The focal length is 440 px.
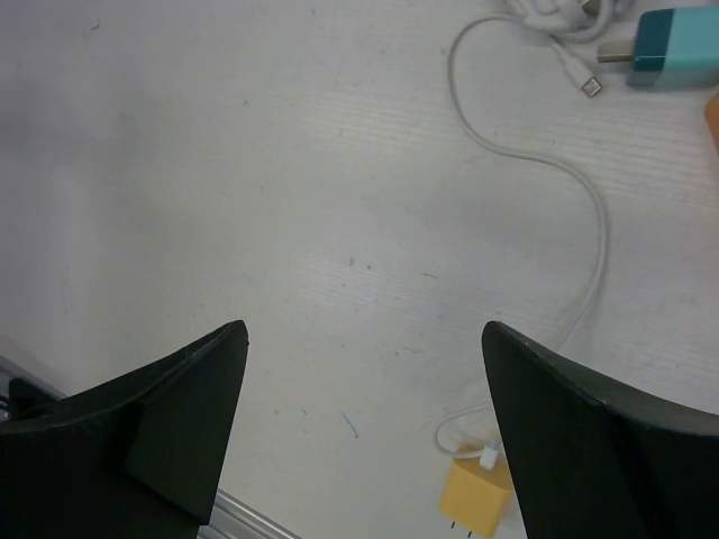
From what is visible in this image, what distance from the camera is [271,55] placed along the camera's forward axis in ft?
1.120

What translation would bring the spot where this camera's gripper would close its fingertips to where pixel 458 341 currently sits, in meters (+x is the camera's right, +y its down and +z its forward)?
(0.065, 0.028, 0.160)

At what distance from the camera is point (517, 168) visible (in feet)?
0.900

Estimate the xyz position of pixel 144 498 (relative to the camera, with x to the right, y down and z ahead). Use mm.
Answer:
(-41, 41, 80)

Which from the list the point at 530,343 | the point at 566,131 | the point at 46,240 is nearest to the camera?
the point at 530,343

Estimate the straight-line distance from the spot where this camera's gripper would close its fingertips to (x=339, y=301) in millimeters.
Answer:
200

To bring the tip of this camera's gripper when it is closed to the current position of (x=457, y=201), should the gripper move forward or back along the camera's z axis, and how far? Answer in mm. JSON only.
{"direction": "forward", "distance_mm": 145}

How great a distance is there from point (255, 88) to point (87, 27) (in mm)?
224

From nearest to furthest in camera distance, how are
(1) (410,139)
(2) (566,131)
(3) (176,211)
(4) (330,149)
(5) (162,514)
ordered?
1. (5) (162,514)
2. (2) (566,131)
3. (1) (410,139)
4. (4) (330,149)
5. (3) (176,211)

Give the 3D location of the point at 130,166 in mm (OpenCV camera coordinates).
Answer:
(-235, -109, 434)

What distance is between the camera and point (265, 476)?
0.416 meters

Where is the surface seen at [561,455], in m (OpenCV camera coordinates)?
(0.039, 0.036, 0.089)

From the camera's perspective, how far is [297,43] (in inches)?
12.98

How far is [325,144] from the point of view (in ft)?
1.090

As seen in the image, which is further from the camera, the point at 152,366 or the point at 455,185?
the point at 455,185

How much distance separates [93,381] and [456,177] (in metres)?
0.487

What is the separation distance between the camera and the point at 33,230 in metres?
0.531

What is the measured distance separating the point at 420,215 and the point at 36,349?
0.556 meters

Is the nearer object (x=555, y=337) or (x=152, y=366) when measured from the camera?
(x=152, y=366)

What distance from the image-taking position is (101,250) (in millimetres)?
475

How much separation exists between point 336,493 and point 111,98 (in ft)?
1.414

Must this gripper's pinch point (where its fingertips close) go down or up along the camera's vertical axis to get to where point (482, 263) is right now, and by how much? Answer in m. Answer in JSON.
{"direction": "up", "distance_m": 0.027}

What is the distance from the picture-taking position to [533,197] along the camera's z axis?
27.3 cm

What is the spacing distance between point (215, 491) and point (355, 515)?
0.974 ft

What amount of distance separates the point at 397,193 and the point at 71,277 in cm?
42.0

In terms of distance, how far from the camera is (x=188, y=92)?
1.264 ft

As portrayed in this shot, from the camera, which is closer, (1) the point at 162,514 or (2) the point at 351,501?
(1) the point at 162,514
